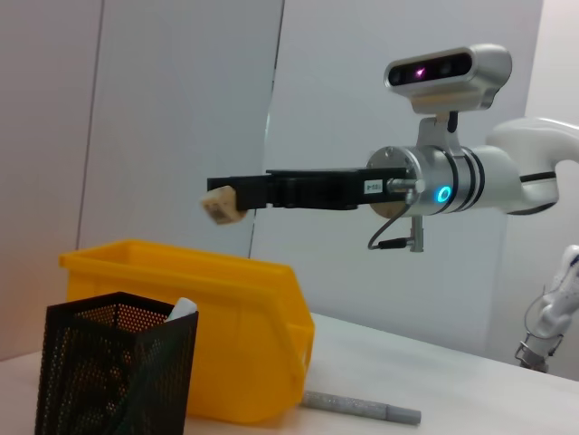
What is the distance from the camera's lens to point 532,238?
239.8cm

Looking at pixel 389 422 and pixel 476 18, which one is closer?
pixel 389 422

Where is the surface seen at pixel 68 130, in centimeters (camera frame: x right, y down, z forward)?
(-22.0, -9.1, 56.8)

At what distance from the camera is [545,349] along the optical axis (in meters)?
1.947

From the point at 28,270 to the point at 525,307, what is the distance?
2285 mm

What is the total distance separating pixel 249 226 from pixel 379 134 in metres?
0.271

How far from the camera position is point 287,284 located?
1.901 feet

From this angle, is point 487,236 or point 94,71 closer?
point 94,71

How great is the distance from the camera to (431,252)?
0.868 m

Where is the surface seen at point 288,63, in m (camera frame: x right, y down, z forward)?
(0.007, -0.266, 0.941)

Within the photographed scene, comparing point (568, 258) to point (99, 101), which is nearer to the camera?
point (99, 101)

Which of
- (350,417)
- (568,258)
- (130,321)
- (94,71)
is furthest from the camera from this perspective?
(568,258)

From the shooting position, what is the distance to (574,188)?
2330 millimetres

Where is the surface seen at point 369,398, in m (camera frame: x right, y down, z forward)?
(0.090, 0.187, 0.580)

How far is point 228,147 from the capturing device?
0.857 m

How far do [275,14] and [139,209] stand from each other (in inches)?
17.54

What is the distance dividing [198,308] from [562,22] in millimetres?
2358

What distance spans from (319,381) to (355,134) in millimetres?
441

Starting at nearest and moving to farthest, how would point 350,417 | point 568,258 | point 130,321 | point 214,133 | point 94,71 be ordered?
1. point 130,321
2. point 350,417
3. point 94,71
4. point 214,133
5. point 568,258

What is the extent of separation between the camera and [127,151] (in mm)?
651

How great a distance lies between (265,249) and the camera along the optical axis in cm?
96.6

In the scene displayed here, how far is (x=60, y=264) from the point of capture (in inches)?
18.40

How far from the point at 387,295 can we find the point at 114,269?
1.755 feet
